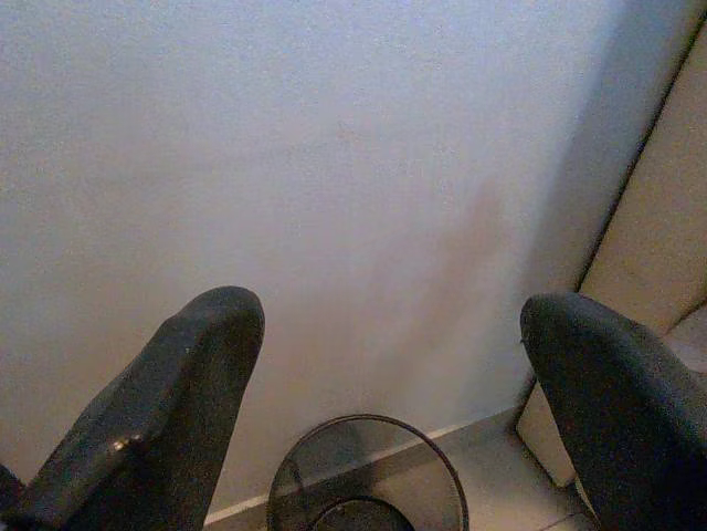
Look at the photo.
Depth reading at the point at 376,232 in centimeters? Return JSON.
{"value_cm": 47}
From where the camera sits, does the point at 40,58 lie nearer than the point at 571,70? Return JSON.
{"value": true}
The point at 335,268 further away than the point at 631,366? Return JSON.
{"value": true}
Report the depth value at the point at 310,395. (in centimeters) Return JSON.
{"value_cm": 59}
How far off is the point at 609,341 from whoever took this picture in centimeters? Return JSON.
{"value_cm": 8}
